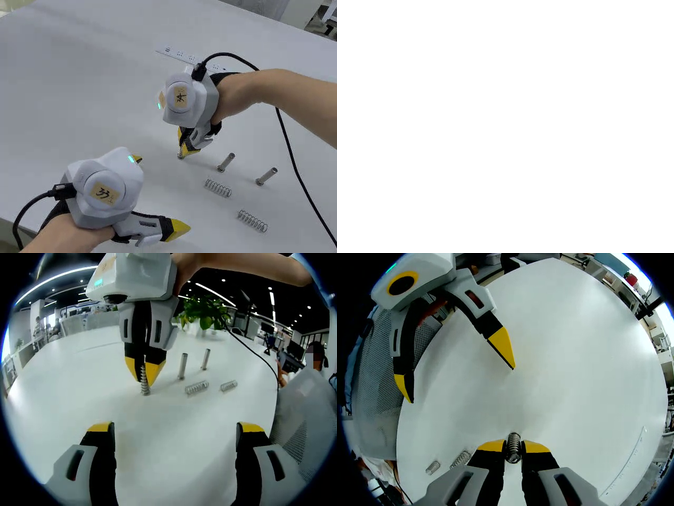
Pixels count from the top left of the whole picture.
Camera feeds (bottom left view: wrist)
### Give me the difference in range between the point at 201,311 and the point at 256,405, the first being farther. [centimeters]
36.4 cm

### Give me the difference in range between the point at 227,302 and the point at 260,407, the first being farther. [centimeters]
424.9 cm

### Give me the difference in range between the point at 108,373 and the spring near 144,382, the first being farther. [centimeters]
5.8 cm

